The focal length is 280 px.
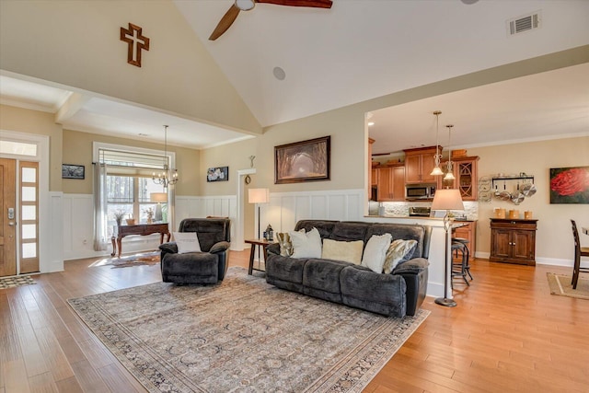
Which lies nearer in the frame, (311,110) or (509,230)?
(311,110)

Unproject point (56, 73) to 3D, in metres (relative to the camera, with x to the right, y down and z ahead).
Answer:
(-2.62, -1.36, 3.09)

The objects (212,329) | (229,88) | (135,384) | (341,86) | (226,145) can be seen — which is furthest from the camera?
(226,145)

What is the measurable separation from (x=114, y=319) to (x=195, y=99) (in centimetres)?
323

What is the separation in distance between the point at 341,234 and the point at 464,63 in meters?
2.58

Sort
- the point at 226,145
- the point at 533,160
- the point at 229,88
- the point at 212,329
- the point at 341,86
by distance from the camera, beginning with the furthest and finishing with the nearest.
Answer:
the point at 226,145, the point at 533,160, the point at 229,88, the point at 341,86, the point at 212,329

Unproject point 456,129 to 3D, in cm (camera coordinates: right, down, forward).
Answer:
(307, -128, 532)

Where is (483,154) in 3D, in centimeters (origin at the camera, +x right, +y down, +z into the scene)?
(440, -98, 652)

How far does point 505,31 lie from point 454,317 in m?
3.01

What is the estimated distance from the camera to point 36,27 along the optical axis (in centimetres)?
295

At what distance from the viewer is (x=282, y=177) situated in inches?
213

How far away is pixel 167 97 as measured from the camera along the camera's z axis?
409cm

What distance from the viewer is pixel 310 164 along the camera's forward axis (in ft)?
16.2

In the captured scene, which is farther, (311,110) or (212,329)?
(311,110)

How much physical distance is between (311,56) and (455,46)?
179 centimetres

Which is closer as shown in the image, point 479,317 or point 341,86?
point 479,317

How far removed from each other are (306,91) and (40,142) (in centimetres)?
486

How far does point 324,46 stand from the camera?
12.2ft

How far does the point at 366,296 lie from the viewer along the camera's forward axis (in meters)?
3.08

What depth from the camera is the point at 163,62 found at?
4.00 meters

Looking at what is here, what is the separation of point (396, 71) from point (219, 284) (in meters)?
3.87

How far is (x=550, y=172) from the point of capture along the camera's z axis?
578cm

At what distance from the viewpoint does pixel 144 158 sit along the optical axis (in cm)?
715
